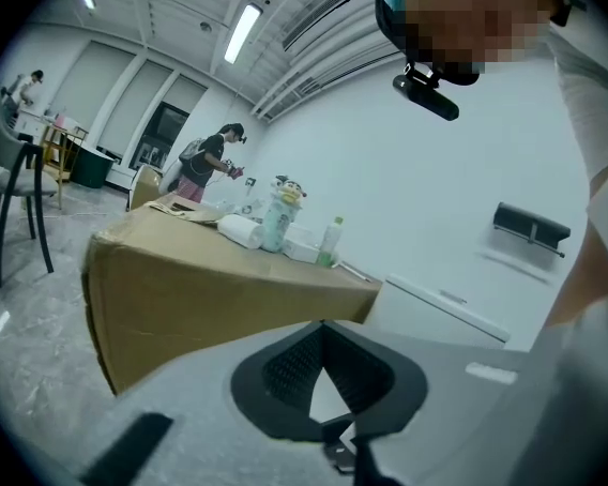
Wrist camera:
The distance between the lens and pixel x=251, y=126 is 3.015 meters.
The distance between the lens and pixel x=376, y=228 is 0.761 meters.
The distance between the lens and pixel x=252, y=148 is 3.136 meters.
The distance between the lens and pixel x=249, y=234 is 0.377 meters.
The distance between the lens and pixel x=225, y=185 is 3.066 meters.
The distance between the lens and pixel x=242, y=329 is 0.242 meters.
